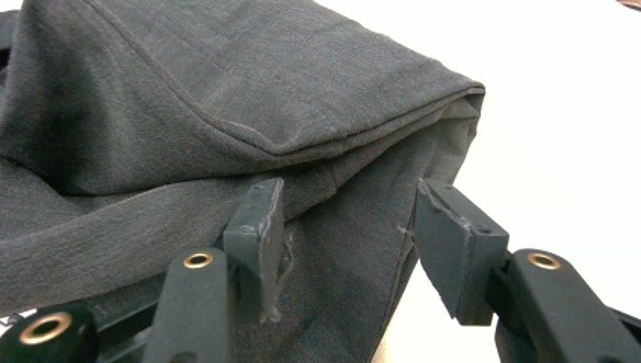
<question>distance from camera to the cloth at 227,91 (cm)? Just the number.</question>
<answer>16.1</answer>
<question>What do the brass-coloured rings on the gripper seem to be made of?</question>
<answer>Metal</answer>
<question>Which is farther away in this picture, the spot at pixel 221,191 or the spot at pixel 479,26?</question>
<answer>spot at pixel 479,26</answer>
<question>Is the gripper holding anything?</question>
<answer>No, its jaws are open, with dark fabric lying beneath and between them.</answer>
<question>What distance separates the cloth at 227,91 from the spot at pixel 596,262 (cm)? Just the number.</question>
<answer>18.9</answer>
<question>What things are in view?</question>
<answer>Dark grey fabric, white surface, black gripper fingers</answer>
<question>Measured from the camera, is the spot at pixel 204,206 farther than the spot at pixel 596,262? Answer yes or no.</question>
<answer>no</answer>
